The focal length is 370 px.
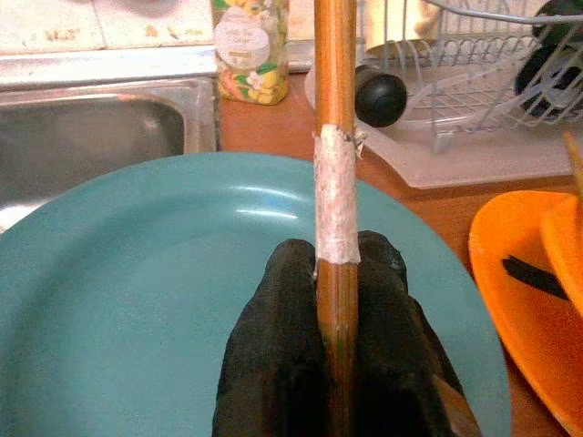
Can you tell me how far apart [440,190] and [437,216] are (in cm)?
3.0

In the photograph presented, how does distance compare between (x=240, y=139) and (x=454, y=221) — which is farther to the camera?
(x=240, y=139)

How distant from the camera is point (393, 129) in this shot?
1.039 ft

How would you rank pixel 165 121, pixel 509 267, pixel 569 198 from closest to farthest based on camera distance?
pixel 569 198, pixel 509 267, pixel 165 121

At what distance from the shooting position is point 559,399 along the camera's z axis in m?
0.151

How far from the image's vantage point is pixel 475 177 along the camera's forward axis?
269 mm

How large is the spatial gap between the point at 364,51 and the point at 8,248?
15.49 inches

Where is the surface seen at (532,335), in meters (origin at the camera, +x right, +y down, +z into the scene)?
(0.117, 0.058, 0.176)

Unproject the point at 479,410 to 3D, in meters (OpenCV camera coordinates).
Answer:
(0.070, 0.071, 0.134)

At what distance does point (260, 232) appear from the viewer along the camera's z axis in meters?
0.215

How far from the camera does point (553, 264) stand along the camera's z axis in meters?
0.149

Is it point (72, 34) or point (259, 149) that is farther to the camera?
point (72, 34)

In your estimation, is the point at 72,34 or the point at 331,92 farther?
the point at 72,34

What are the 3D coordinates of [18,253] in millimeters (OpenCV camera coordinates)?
(-128, 18, 171)

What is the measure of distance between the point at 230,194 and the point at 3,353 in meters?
0.126

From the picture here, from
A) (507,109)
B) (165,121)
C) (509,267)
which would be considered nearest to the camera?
(509,267)

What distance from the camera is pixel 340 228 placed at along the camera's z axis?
0.069 meters

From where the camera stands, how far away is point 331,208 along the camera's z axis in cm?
6.9

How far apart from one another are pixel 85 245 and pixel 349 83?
0.541 ft

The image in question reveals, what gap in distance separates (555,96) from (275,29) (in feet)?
0.875

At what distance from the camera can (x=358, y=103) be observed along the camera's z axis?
310mm

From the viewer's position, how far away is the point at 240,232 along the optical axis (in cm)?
21.4

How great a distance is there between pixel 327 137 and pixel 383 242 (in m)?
0.035
